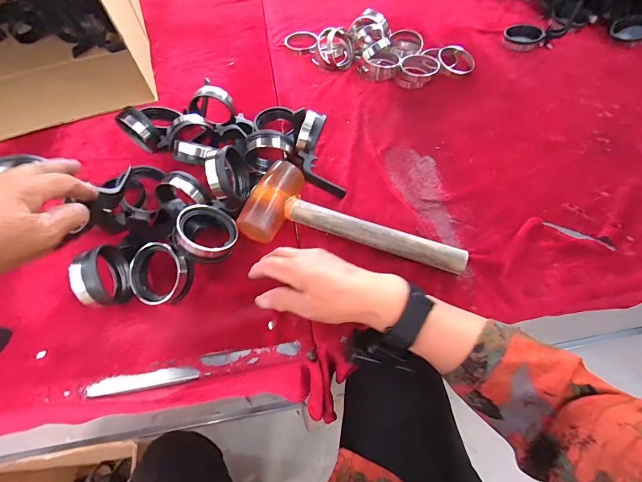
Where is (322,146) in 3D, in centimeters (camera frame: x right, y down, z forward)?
(0.2, -15.3, 50.7)

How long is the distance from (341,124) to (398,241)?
257 millimetres

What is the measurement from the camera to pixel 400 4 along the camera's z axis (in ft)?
2.56

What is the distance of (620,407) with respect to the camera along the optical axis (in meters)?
0.23

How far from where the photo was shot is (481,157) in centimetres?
45.4

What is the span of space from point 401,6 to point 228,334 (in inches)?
33.62

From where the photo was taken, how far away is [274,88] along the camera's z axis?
0.62 meters

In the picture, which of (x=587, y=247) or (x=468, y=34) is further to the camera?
(x=468, y=34)

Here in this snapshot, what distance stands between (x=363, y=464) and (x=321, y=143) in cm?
44.8

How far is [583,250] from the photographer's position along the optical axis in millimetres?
380

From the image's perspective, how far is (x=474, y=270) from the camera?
0.38 metres

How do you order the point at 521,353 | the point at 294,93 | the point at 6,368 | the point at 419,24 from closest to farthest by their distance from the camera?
the point at 521,353 → the point at 6,368 → the point at 294,93 → the point at 419,24

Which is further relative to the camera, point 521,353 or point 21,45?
point 21,45

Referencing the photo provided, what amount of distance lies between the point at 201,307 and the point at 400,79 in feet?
1.75

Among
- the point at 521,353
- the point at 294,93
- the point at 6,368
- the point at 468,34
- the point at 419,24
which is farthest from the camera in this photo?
the point at 419,24

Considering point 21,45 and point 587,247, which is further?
point 21,45

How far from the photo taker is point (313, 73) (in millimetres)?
621

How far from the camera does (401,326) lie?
0.29 metres

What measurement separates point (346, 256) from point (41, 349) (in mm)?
374

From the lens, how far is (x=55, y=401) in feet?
1.10

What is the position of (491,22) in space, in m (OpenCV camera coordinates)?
(0.351, -0.450, 0.646)

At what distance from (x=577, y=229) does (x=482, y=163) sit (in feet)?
0.48

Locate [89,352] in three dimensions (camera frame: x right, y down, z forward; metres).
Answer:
(-0.264, 0.128, 0.359)
